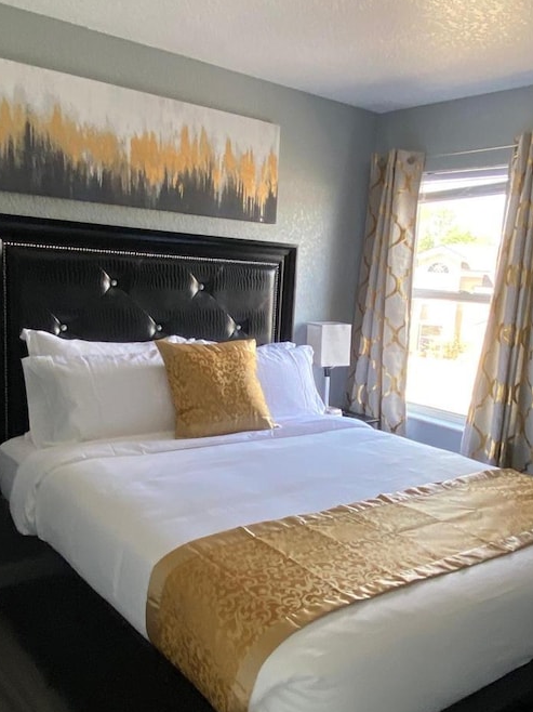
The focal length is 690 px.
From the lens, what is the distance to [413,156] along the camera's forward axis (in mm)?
3889

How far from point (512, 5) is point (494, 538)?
1.86 metres

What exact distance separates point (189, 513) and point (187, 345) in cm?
111

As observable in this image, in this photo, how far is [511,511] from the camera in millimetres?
2122

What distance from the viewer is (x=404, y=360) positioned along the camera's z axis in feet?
13.0

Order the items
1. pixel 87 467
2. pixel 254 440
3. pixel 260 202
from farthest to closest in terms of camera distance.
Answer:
pixel 260 202 > pixel 254 440 > pixel 87 467

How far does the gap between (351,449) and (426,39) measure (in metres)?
1.71

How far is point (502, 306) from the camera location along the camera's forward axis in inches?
133

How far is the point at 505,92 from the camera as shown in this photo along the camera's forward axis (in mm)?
3495

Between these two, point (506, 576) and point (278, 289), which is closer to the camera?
point (506, 576)

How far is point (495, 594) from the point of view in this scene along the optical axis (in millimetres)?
1608

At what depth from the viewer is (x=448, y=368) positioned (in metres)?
4.03

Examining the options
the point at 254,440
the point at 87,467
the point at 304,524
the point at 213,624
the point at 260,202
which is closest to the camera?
the point at 213,624

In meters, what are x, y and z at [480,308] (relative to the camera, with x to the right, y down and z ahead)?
(1.20, -0.26, 3.82)

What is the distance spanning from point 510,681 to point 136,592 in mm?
970

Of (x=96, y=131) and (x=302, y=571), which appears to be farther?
(x=96, y=131)

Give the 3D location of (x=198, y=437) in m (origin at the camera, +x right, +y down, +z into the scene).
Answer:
(-0.27, 0.33, 2.76)

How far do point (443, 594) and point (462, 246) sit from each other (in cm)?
270

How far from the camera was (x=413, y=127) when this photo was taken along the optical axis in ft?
13.0

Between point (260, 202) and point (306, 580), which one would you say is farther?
point (260, 202)

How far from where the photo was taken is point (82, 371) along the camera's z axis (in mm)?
2716

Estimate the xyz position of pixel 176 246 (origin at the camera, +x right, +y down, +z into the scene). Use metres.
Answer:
(-0.42, -0.51, 3.28)

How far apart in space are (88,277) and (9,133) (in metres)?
0.63
